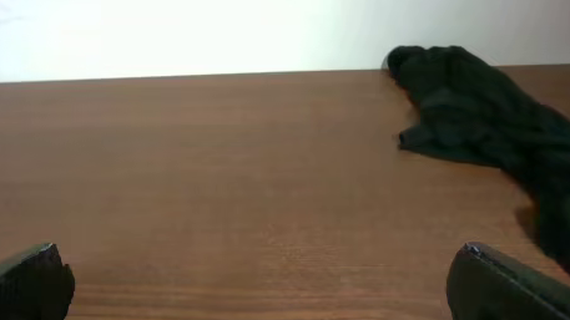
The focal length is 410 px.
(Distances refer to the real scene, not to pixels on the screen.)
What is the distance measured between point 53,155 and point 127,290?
0.744 ft

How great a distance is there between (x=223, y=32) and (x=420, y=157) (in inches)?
12.76

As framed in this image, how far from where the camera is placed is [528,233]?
342 millimetres

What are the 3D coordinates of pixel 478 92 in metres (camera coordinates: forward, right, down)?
(0.501, 0.230, -0.081)

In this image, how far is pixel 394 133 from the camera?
1.543 ft

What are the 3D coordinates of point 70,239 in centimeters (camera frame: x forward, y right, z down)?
(32.9, -18.2, 6.8)

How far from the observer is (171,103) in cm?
53.3

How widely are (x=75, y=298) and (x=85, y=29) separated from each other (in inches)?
16.51

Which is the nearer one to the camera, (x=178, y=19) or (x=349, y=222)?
(x=349, y=222)

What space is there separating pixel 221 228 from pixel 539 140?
1.016 ft

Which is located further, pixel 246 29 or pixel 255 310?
pixel 246 29

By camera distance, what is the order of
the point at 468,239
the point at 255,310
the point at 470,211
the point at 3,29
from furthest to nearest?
the point at 3,29 → the point at 470,211 → the point at 468,239 → the point at 255,310

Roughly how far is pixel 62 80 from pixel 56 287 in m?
0.607

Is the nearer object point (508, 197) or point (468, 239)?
point (468, 239)

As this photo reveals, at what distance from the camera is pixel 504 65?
2.078 ft

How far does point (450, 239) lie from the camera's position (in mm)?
335

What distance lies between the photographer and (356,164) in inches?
16.49

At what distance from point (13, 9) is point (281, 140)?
0.423 m

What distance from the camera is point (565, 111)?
1.691ft

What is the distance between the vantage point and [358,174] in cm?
40.7

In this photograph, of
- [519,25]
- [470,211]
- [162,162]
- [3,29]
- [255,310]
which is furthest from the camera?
[519,25]

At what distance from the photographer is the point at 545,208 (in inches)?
13.65

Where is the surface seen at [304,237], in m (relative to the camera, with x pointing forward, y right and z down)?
(0.335, 0.016, 0.064)
